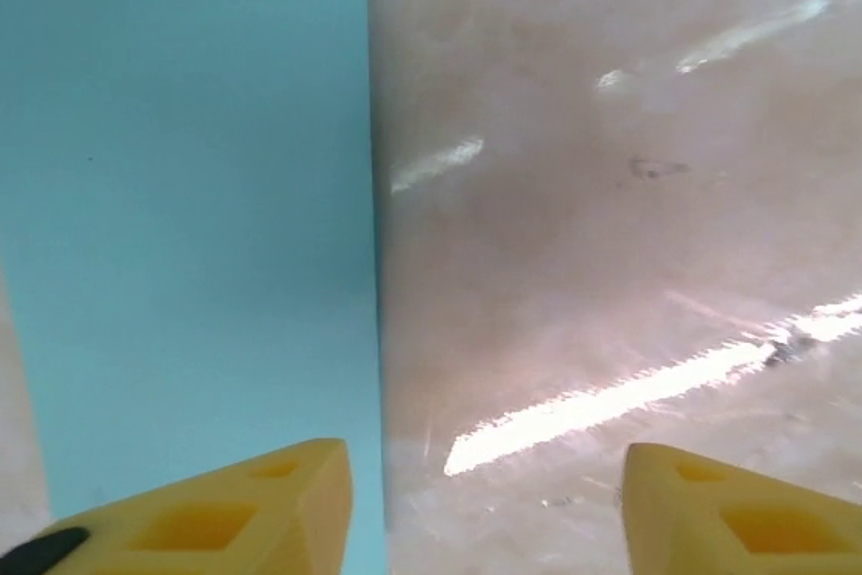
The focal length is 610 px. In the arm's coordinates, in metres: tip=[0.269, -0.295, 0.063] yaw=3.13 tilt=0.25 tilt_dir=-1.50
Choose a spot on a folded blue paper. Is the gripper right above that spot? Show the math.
Folded blue paper: at (185, 185)
Going straight down, the gripper lands at: (491, 350)
Error right in the picture ≈ -0.071 m
Error up in the picture ≈ 0.039 m
Picture right, in the arm's axes = (cos(yaw), sin(yaw)) = (cos(3.13), sin(3.13)) = (-1.000, 0.012)
Picture up, in the arm's axes = (-sin(yaw), cos(yaw)) = (-0.012, -1.000)
Move = error right × picture right + error up × picture up = -0.071 × (-1.000, 0.012) + 0.039 × (-0.012, -1.000) = (0.071, -0.040) m
Goal = tip + move = (0.269, -0.295) + (0.071, -0.040) = (0.340, -0.335) m
Distance to move = √(0.071² + (-0.040)²) = 0.081 m
Lined up (within 0.02 m)? 0.081 ≥ 0.02, so no
